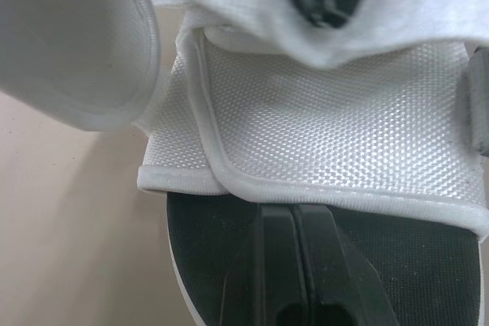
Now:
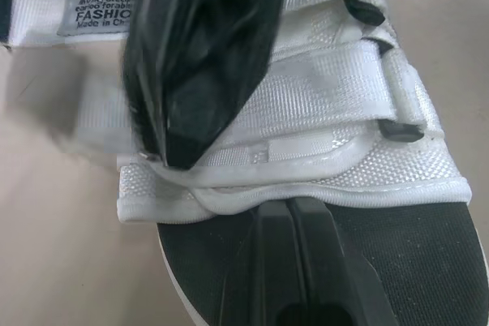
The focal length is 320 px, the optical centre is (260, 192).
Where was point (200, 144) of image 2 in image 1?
moved
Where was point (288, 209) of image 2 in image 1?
on the gripper
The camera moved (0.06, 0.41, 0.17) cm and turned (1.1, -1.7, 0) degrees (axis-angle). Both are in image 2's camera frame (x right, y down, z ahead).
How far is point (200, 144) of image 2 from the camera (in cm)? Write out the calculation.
In image 1: it moved, so can't triangulate
Estimated depth: about 8.1 cm
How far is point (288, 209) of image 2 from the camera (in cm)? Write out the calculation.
In image 1: it moves with the camera, so can't triangulate
Estimated depth: about 8.4 cm
